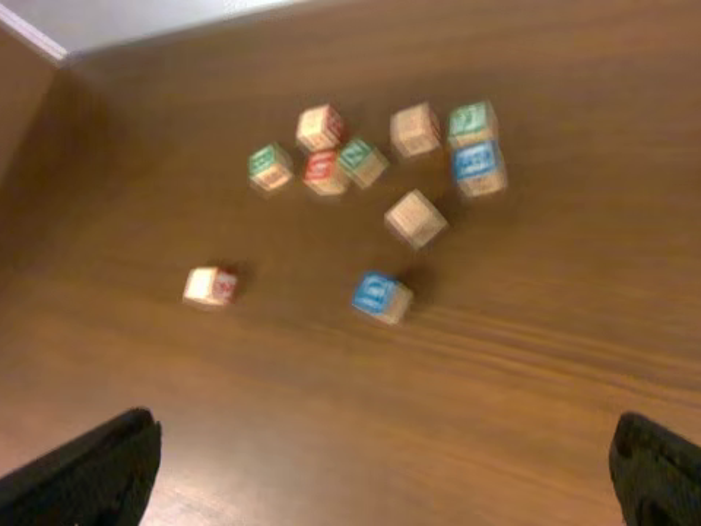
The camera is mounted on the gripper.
> how far is the red-faced cube near <320, 130> off the gripper centerline, left or right, in cm? No need to be exact. Leave out the unit. Count right as positive.
-7
> How far forward must the end effector still travel before its fingertips come level with the red-faced cube near <320, 130>, in cm? No need to be exact. Leave out the unit.
42
